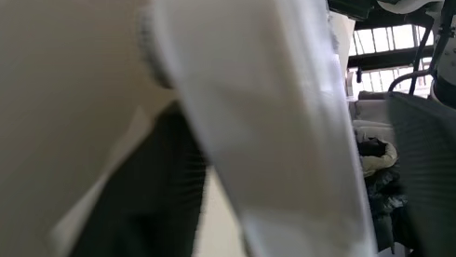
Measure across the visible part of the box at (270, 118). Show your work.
Real size ≈ 3.1 cm
Edge pixels: (195, 136), (346, 101)
Size in pixels = √((346 − 195)² + (136 − 101)²) = 155 px
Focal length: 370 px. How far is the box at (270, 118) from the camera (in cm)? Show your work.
Depth = focal length × real size ÷ size in pixels = 370 × 3.1 ÷ 155 = 7.4 cm
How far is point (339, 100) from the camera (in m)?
0.07
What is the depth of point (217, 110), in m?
0.07
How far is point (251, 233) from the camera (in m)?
0.08
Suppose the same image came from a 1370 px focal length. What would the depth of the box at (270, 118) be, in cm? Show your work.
Depth = focal length × real size ÷ size in pixels = 1370 × 3.1 ÷ 155 = 27.4 cm
